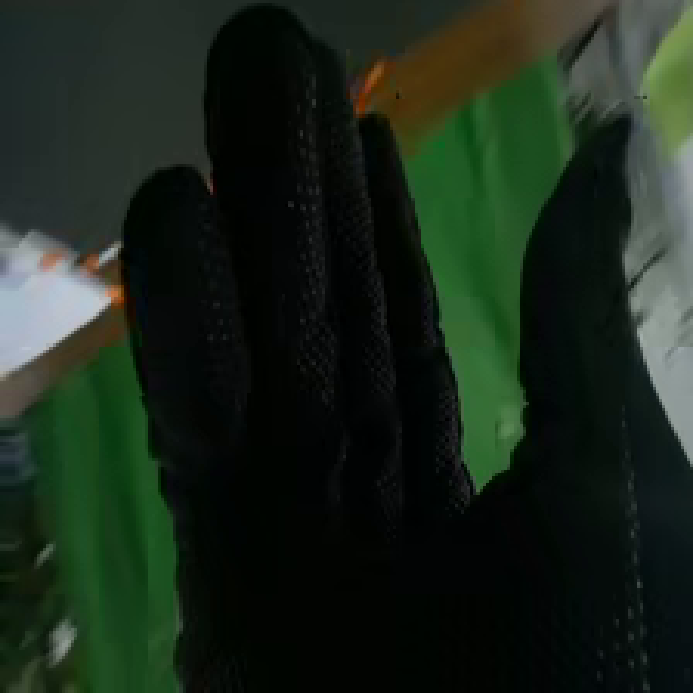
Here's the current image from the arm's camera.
Q: Compared with the surface at column 648, row 329, is the surface at column 502, row 184 farther from the camera?
A: no
Q: Checking: how far is the surface at column 13, row 440 from my camera right now? [m] Roughly is fine.
A: 2.4 m
Q: Tell me if the surface at column 440, row 184 is beyond 0.8 m from the camera.
A: yes
Q: Of the surface at column 146, row 125 and the surface at column 97, row 406, which has the smaller depth?
A: the surface at column 146, row 125
